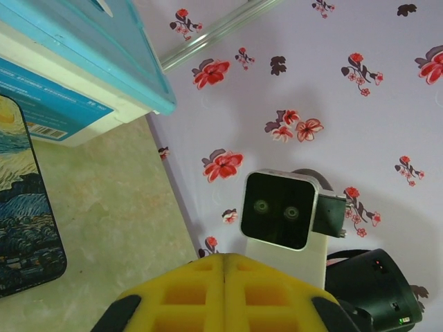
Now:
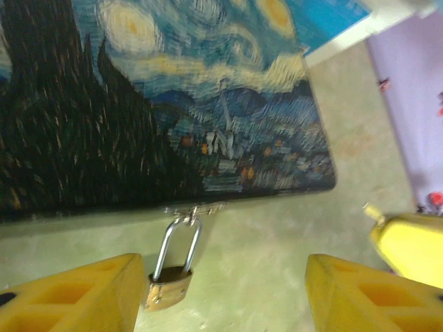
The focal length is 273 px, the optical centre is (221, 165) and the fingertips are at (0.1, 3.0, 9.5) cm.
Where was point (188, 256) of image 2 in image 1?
out of view
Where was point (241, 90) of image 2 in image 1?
out of view
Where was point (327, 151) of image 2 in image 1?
[57, 238]
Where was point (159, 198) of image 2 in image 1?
out of view
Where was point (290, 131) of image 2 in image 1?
[2, 230]
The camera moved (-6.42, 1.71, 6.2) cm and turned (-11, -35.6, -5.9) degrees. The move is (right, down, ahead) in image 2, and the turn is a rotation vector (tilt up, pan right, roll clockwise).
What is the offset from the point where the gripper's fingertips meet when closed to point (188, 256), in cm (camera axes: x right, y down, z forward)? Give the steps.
In image 1: out of view, so can't triangulate
Depth ≈ 17.6 cm
Right of the camera = (x − centre x) × depth ÷ focal length = (188 − 221) × 17.6 ÷ 273 = -2.1 cm
Down from the camera = (y − centre y) × depth ÷ focal length = (256 − 165) × 17.6 ÷ 273 = 5.9 cm
From the fingertips = (right, down, depth) − fingertips = (-2.1, 5.9, 17.6) − (0.1, 3.0, 9.5) = (-2.2, 2.9, 8.1) cm
Would closing now pinch that exact spot? no
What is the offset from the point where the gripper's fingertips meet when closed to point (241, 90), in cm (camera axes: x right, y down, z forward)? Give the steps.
In image 1: out of view, so can't triangulate
Depth ≈ 17.2 cm
Right of the camera = (x − centre x) × depth ÷ focal length = (241 − 221) × 17.2 ÷ 273 = 1.3 cm
Down from the camera = (y − centre y) × depth ÷ focal length = (90 − 165) × 17.2 ÷ 273 = -4.7 cm
From the fingertips = (right, down, depth) − fingertips = (1.3, -4.7, 17.2) − (0.1, 3.0, 9.5) = (1.2, -7.7, 7.7) cm
Would closing now pinch that exact spot? no
